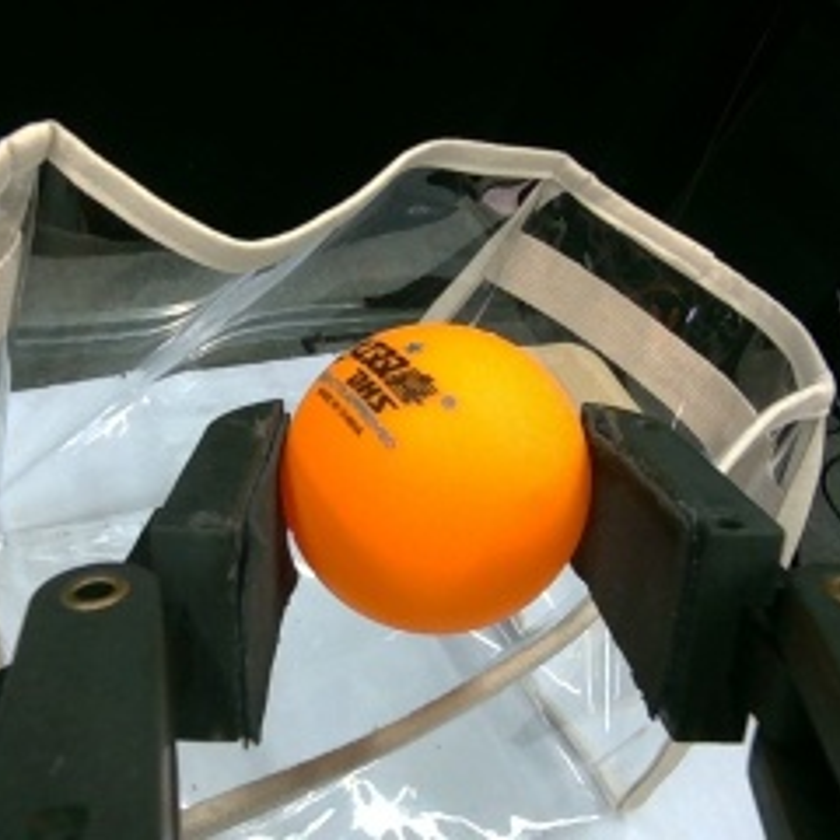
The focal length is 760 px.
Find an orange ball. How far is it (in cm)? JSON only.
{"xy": [435, 477], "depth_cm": 6.9}
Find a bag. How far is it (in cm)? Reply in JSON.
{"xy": [110, 323], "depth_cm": 26.1}
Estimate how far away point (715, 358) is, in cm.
30.5
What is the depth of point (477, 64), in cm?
113.2
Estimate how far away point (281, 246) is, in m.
0.21
